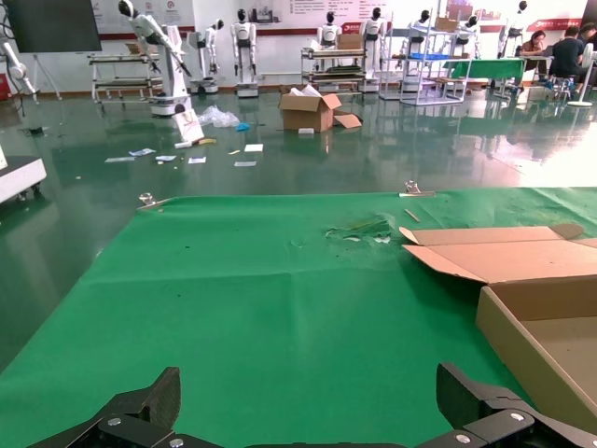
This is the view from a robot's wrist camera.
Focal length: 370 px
From the viewpoint of this photo, the surface at (511, 276) is 447mm away.
From the viewpoint of this photo, the surface at (26, 164) is 2472mm away.
From the viewpoint of this photo, the surface at (332, 242) is 595mm away.
